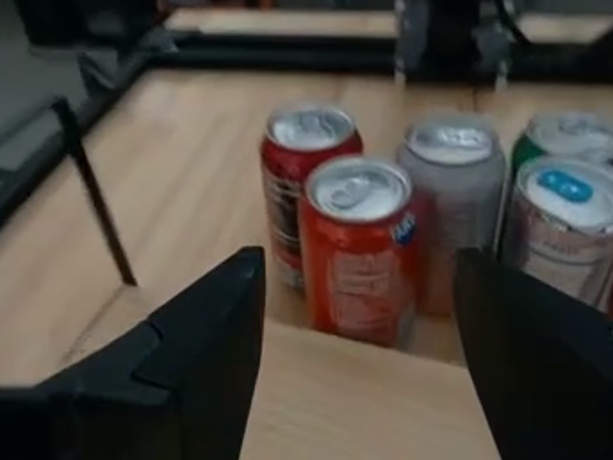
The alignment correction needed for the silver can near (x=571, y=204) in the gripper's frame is 11 cm to the right and 5 cm down.
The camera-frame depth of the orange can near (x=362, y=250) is 29 cm.
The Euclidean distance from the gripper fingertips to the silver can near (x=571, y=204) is 19 cm.
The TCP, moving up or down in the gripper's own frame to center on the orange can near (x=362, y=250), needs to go 8 cm down.
